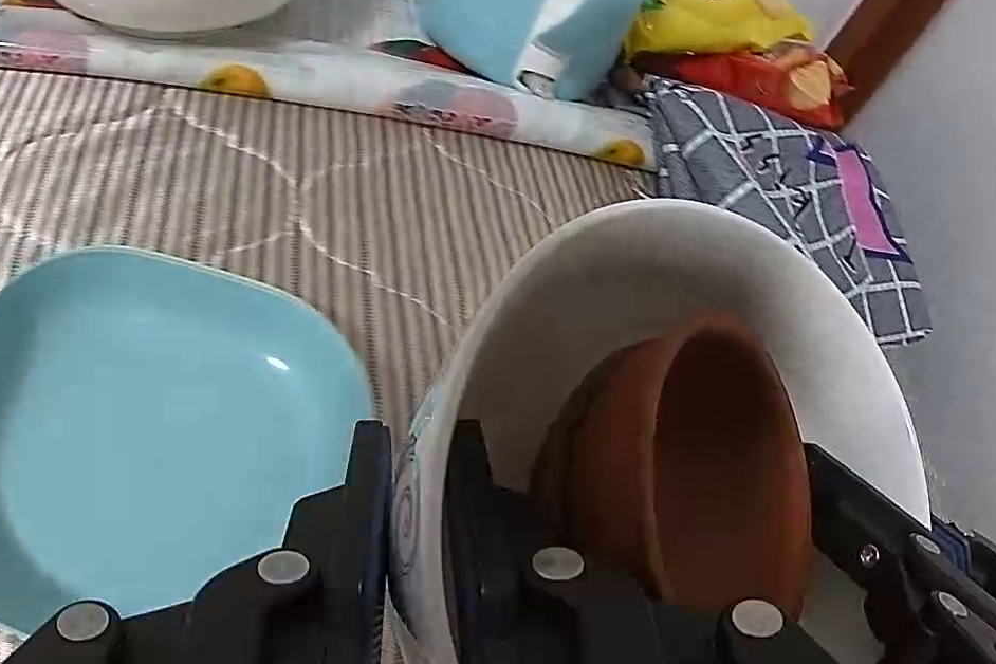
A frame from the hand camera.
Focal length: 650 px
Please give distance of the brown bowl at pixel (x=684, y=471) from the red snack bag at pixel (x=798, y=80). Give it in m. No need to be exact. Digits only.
0.43
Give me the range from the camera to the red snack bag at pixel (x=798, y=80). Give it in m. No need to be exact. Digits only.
0.43
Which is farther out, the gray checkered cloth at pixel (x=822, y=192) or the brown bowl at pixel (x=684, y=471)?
gray checkered cloth
